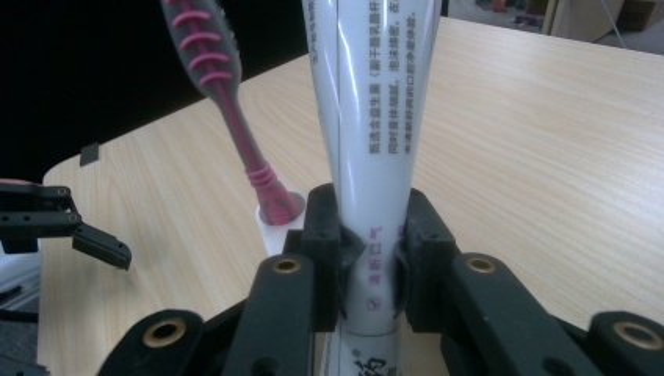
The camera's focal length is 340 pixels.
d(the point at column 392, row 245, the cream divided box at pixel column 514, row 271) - not in this picture
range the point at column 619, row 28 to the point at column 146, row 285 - 2312 mm
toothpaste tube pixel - column 376, row 124
